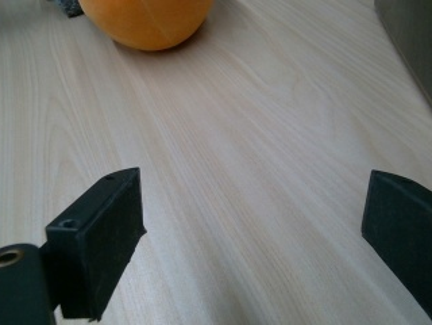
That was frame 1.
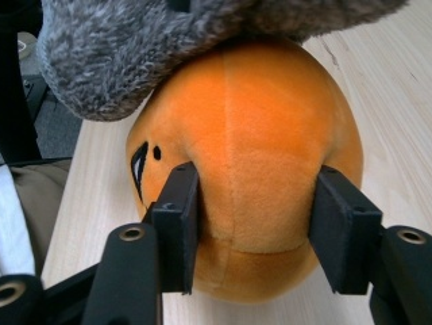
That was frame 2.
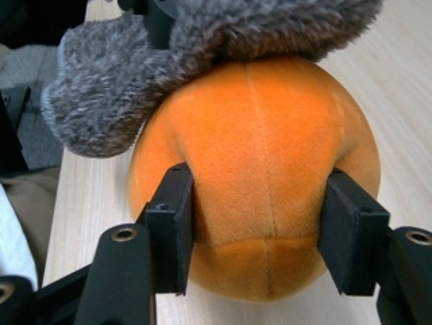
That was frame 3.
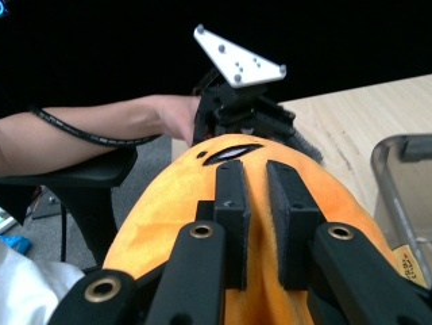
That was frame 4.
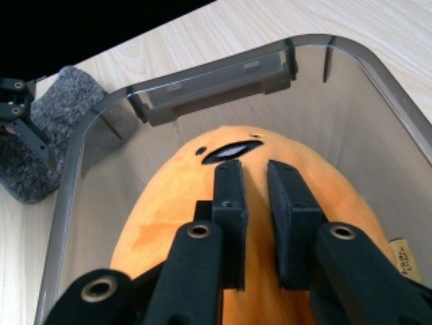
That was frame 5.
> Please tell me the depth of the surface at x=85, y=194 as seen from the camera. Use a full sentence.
The surface at x=85, y=194 is at a depth of 146 mm.
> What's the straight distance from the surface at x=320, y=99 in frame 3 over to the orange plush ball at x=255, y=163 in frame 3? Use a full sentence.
Between the surface at x=320, y=99 in frame 3 and the orange plush ball at x=255, y=163 in frame 3, the distance is 29 mm.
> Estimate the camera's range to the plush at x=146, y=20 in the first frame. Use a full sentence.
As far as I can tell, the plush at x=146, y=20 in the first frame is 231 mm from the camera.
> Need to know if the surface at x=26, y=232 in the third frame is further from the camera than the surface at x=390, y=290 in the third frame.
yep
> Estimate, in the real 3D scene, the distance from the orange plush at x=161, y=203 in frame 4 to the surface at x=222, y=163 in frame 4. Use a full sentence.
The vector from the orange plush at x=161, y=203 in frame 4 to the surface at x=222, y=163 in frame 4 has a length of 28 mm.
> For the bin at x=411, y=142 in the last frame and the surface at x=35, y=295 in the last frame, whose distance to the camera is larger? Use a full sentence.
Out of the bin at x=411, y=142 in the last frame and the surface at x=35, y=295 in the last frame, the one further from the camera is the surface at x=35, y=295 in the last frame.
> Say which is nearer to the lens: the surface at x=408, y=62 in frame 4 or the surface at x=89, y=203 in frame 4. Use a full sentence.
Of the surface at x=408, y=62 in frame 4 and the surface at x=89, y=203 in frame 4, the one in front from the camera's view is the surface at x=89, y=203 in frame 4.
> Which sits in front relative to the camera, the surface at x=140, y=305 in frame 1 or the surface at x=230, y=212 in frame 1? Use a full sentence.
When the surface at x=140, y=305 in frame 1 and the surface at x=230, y=212 in frame 1 are compared by distance to the camera, the closer is the surface at x=140, y=305 in frame 1.
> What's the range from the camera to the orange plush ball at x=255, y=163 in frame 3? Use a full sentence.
Seen from the camera, the orange plush ball at x=255, y=163 in frame 3 lies at a depth of 83 mm.
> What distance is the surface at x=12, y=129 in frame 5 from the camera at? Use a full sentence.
From where the picture was taken, the surface at x=12, y=129 in frame 5 is about 244 mm away.
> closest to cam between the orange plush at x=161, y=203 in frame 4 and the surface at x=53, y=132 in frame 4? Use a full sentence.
Weighing the orange plush at x=161, y=203 in frame 4 against the surface at x=53, y=132 in frame 4 for camera distance, the nearer is the orange plush at x=161, y=203 in frame 4.
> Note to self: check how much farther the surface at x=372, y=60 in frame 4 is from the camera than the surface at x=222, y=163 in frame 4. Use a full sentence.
The depth of the surface at x=372, y=60 in frame 4 minus the depth of the surface at x=222, y=163 in frame 4 comes out to 963 mm.
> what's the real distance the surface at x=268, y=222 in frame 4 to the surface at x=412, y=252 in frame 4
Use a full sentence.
The Euclidean distance from the surface at x=268, y=222 in frame 4 to the surface at x=412, y=252 in frame 4 measures 155 mm.
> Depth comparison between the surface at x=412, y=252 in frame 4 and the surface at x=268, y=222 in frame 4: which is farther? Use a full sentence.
Of the surface at x=412, y=252 in frame 4 and the surface at x=268, y=222 in frame 4, the camera is farther from the surface at x=412, y=252 in frame 4.
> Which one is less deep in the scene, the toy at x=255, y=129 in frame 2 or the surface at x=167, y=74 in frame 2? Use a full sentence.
Weighing the toy at x=255, y=129 in frame 2 against the surface at x=167, y=74 in frame 2 for camera distance, the nearer is the toy at x=255, y=129 in frame 2.
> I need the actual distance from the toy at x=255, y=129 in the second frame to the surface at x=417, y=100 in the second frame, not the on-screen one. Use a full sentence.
In the real scene, the toy at x=255, y=129 in the second frame and the surface at x=417, y=100 in the second frame are separated by 290 mm, point to point.
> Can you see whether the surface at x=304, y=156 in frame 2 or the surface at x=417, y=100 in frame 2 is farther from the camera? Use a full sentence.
When the surface at x=304, y=156 in frame 2 and the surface at x=417, y=100 in frame 2 are compared by camera distance, the farther is the surface at x=417, y=100 in frame 2.
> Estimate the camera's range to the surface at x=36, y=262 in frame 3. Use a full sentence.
Relative to the camera, the surface at x=36, y=262 in frame 3 sits at a depth of 281 mm.
